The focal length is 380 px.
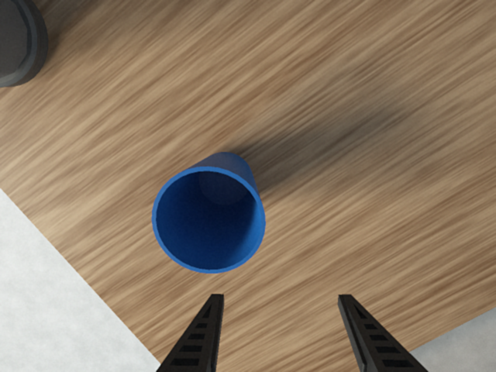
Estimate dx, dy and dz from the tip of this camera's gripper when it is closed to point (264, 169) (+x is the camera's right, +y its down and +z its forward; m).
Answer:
(0.003, -0.060, 0.213)

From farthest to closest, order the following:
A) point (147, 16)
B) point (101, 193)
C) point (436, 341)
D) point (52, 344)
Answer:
point (52, 344)
point (436, 341)
point (101, 193)
point (147, 16)

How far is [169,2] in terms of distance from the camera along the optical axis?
1.059 feet

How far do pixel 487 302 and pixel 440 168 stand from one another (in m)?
0.157

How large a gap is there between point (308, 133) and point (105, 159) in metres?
0.196

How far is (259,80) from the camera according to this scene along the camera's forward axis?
0.338 metres

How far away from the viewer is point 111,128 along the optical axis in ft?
1.165

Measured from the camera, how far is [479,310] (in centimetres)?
39.2

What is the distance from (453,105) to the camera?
1.104 ft

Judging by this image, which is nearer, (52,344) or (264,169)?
(264,169)

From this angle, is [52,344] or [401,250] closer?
[401,250]

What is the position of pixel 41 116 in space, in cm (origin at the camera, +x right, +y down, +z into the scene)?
(-19.5, -6.5, 35.5)

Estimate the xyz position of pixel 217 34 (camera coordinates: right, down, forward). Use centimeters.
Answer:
(-2.7, -13.2, 32.8)

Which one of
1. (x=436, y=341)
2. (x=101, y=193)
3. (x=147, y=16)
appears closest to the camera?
(x=147, y=16)

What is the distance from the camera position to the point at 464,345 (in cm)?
38.7

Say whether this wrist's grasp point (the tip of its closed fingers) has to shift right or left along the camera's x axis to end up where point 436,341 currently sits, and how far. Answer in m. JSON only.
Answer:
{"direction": "right", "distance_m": 0.193}

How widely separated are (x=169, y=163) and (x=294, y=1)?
182 millimetres

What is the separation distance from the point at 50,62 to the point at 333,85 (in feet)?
0.843

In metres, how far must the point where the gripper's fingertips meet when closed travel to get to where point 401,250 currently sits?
0.271

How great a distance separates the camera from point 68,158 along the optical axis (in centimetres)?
36.5

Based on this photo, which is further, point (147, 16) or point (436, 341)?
point (436, 341)

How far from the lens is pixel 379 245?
0.377 meters

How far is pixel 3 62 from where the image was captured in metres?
0.301

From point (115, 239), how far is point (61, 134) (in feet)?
0.381

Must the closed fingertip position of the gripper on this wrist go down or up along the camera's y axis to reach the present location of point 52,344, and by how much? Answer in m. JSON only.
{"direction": "down", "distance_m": 0.539}

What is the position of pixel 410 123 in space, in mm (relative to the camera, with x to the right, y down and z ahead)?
(149, -58, 342)

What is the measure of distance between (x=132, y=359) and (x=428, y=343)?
1247mm
